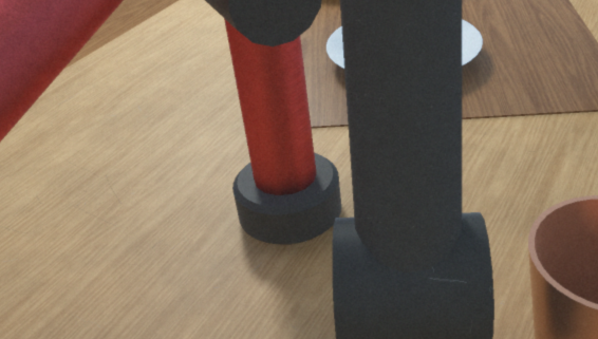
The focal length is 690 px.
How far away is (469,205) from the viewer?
50.5 cm

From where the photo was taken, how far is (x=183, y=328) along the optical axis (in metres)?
0.440

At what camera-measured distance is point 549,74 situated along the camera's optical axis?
64.5 cm

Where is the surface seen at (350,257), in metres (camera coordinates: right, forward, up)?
(0.022, 0.290, -0.037)

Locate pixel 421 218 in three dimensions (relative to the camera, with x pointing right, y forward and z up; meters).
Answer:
(0.049, 0.273, -0.019)

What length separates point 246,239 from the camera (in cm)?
50.3

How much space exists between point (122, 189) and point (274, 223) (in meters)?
0.158

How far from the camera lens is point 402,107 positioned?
0.255 m

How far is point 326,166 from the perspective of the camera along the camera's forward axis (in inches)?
19.90

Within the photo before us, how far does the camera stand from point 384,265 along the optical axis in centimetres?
28.6

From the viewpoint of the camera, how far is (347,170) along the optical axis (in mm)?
558

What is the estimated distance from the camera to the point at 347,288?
0.285m

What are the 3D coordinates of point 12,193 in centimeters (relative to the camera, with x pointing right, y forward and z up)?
(-23.4, 58.4, -2.0)
